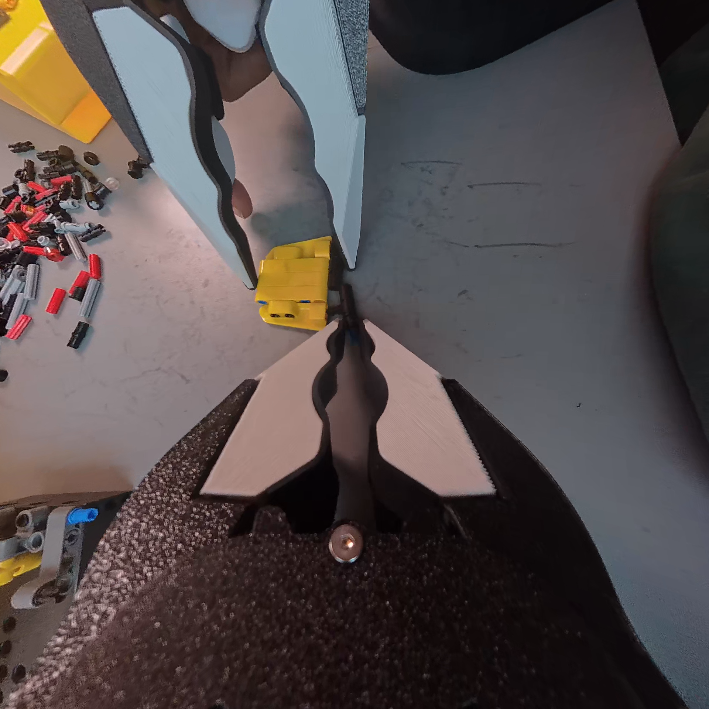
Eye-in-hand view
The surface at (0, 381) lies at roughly 0.18 metres from the camera.
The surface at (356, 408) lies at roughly 0.15 metres from the camera.
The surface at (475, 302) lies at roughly 0.15 metres from the camera.
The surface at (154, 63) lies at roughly 0.10 metres from the camera.
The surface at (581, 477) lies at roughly 0.13 metres from the camera.
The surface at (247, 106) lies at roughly 0.20 metres from the camera.
